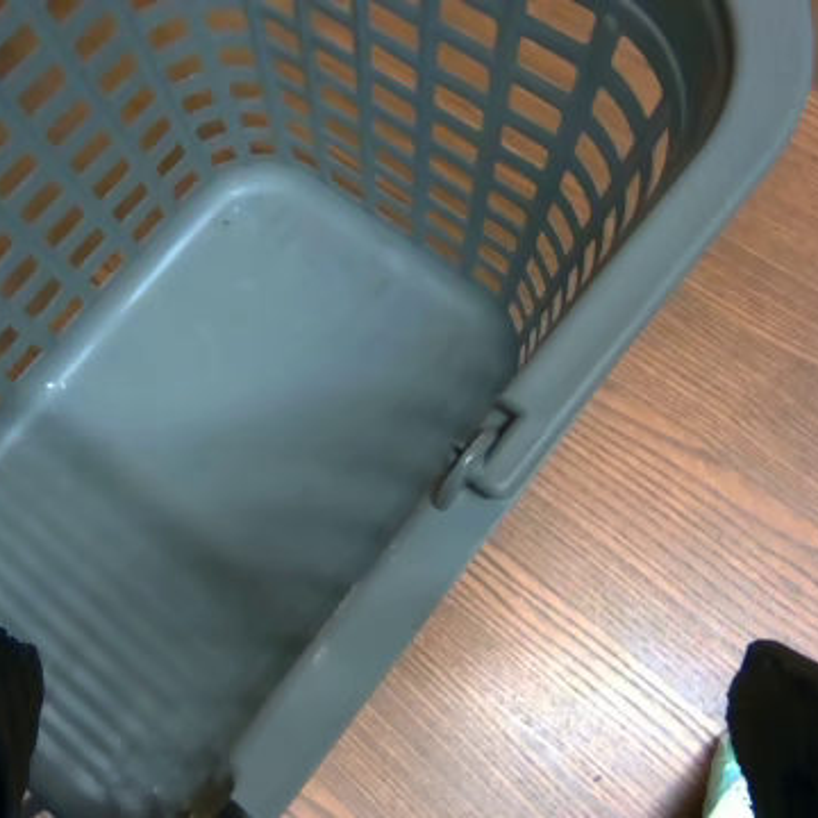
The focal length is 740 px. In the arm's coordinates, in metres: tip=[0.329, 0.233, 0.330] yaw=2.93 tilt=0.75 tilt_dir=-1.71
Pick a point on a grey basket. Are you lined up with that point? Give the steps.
Grey basket: at (160, 287)
Going straight down, the gripper lands at: (390, 656)
Error right in the picture: about -0.154 m
Error up in the picture: about 0.206 m
Picture right, in the arm's axes = (cos(yaw), sin(yaw)) = (cos(2.93), sin(2.93)) = (-0.978, 0.210)
Picture up, in the arm's axes = (-sin(yaw), cos(yaw)) = (-0.210, -0.978)
Move = error right * picture right + error up * picture up = -0.154 * (-0.978, 0.210) + 0.206 * (-0.210, -0.978) = (0.107, -0.234) m
Goal = tip + move = (0.329, 0.233) + (0.107, -0.234) = (0.436, -0.001) m
Distance to move = sqrt(0.107^2 + (-0.234)^2) = 0.257 m
Lined up (within 0.02 m)? 0.257 >= 0.02, so no
